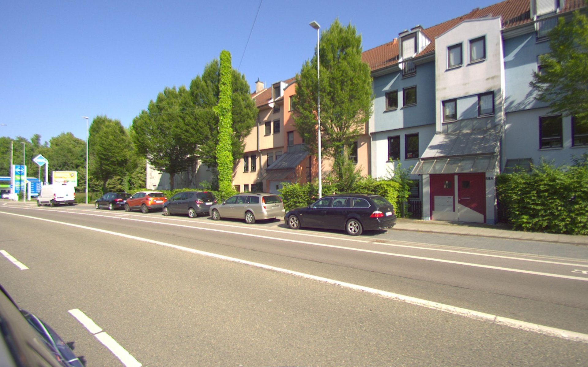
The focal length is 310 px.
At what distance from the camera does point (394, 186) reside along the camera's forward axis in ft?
47.1

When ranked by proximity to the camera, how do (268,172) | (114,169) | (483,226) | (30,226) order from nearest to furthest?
(483,226) < (30,226) < (268,172) < (114,169)

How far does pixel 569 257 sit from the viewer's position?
7491 mm

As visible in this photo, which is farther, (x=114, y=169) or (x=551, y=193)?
(x=114, y=169)

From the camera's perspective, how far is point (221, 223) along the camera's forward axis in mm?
16693

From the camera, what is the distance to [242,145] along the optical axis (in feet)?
78.9

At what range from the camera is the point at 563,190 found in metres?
9.93

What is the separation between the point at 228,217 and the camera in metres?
16.1

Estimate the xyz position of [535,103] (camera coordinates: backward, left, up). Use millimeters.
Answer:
(-13892, -11179, 3511)

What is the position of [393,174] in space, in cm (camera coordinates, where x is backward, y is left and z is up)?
(-1890, -645, 50)

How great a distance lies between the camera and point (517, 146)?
14561 mm

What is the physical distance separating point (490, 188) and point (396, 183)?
4.17 metres

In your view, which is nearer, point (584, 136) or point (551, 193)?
point (551, 193)

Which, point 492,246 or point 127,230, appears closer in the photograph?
point 492,246

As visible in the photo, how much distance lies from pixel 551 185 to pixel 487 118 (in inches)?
209

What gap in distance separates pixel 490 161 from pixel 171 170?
80.7ft

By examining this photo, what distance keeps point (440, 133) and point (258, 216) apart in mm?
10409

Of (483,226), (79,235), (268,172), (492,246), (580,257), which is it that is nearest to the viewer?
(580,257)

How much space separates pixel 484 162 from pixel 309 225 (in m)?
7.91

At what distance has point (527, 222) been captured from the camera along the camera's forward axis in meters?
10.7

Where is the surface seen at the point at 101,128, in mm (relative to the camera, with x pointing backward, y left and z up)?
(-37191, 22838, 6358)

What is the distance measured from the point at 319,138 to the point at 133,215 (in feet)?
50.8

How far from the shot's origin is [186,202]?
1858 cm
